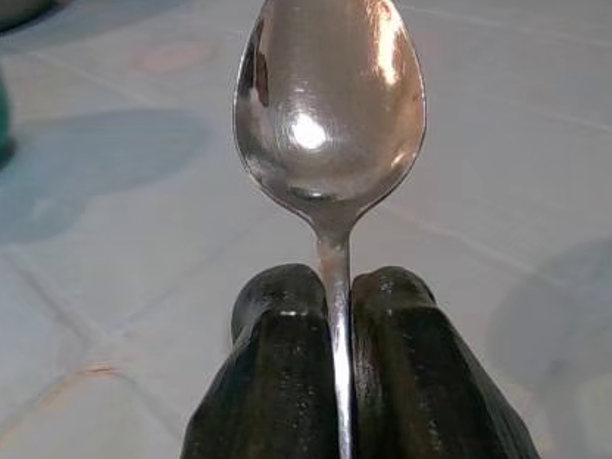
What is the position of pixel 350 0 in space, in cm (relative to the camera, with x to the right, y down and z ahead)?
(0.9, -4.7, 12.5)

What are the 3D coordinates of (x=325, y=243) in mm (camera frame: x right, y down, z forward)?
(4, 3, 115)

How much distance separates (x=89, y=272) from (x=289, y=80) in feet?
0.338

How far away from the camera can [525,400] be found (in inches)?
5.59

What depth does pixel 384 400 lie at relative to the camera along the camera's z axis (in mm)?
67

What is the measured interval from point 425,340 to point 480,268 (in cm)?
11.7

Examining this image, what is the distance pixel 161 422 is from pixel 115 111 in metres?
0.197

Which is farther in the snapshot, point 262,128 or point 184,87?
point 184,87

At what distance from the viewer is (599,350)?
0.154 m

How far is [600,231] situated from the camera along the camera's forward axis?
195 mm

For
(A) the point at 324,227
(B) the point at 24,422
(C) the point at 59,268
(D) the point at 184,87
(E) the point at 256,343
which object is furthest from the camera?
(D) the point at 184,87

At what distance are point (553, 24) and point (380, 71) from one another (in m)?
0.297

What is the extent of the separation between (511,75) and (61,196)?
22.2 cm

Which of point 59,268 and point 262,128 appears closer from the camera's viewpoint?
point 262,128

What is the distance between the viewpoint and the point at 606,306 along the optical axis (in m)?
0.167

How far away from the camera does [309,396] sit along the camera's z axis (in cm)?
6.5

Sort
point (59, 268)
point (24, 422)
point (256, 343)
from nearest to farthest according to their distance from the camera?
1. point (256, 343)
2. point (24, 422)
3. point (59, 268)

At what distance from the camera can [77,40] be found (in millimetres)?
405

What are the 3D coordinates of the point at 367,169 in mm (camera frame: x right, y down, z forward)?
(12, -12, 118)

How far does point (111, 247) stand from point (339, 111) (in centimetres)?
11.0

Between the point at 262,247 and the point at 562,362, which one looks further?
the point at 262,247

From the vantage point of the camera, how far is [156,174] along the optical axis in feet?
0.780

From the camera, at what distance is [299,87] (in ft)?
0.395
